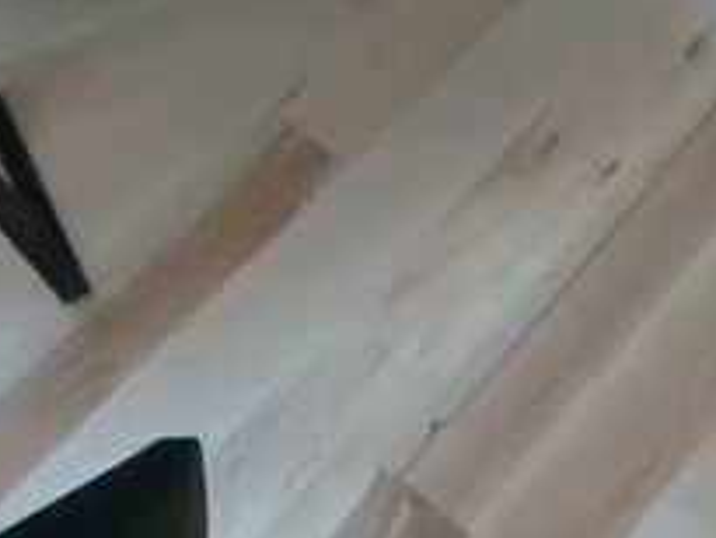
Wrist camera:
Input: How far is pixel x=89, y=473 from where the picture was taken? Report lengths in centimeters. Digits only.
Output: 41.0
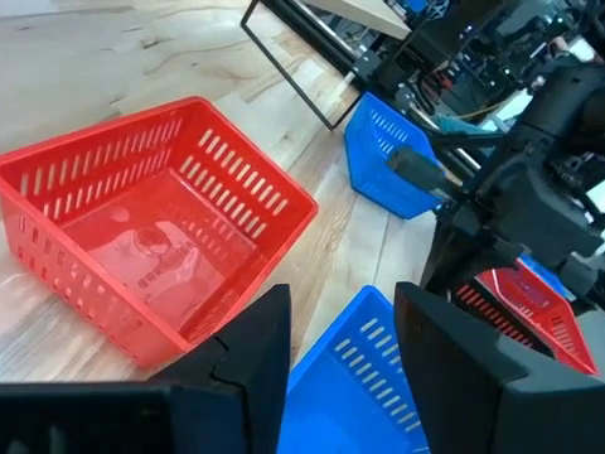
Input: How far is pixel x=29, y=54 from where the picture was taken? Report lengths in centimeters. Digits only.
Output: 29.2
